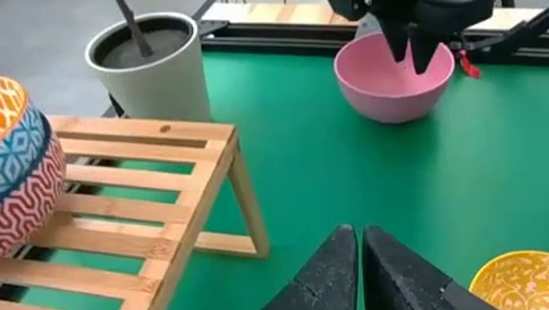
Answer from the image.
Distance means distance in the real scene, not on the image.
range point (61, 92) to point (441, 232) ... 244 cm
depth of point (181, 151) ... 33 cm
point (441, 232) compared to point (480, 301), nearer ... point (480, 301)
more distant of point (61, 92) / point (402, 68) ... point (61, 92)
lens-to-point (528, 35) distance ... 59 cm
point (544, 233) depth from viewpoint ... 41 cm
